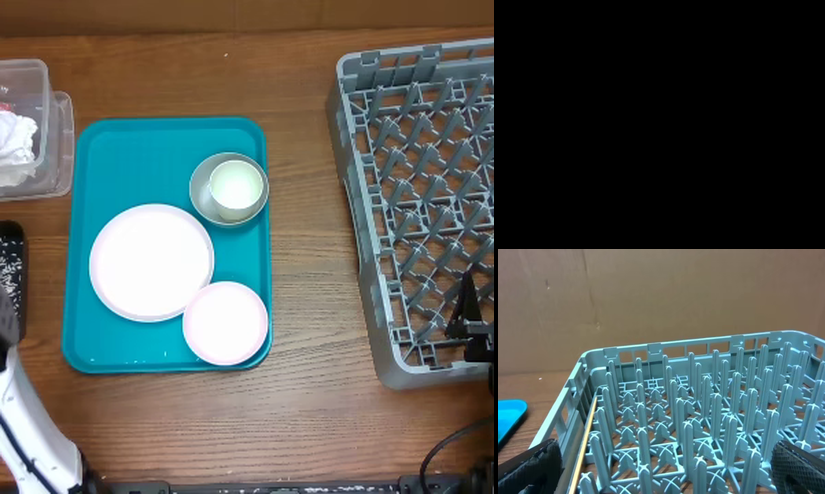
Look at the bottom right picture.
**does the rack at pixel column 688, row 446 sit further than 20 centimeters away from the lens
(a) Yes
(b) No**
a

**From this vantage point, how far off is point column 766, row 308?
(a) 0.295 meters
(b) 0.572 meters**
b

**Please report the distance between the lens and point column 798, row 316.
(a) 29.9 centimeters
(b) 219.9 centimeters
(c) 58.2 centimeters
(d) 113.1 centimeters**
c

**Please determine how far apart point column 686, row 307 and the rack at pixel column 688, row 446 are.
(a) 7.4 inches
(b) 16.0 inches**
b

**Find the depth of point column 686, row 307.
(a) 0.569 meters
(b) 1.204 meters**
a

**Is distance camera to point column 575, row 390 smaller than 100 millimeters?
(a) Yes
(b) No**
b

